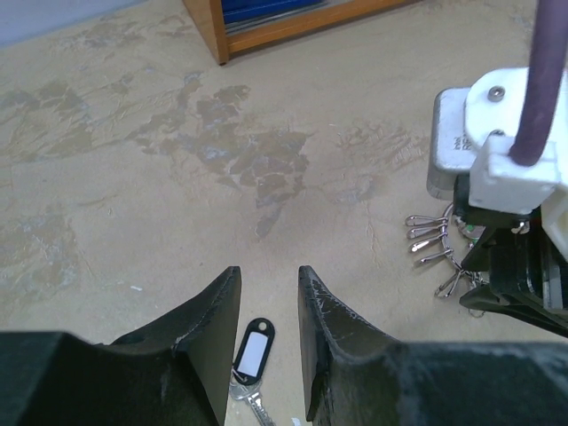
(1) How big is the gap between the gripper tips and the white label at (251, 348)? Report lengths in mm.
Solution: approximately 132 mm
(2) How big is the gap between the gripper tips and the clips at (435, 240)? Report lengths in mm.
Solution: approximately 205 mm
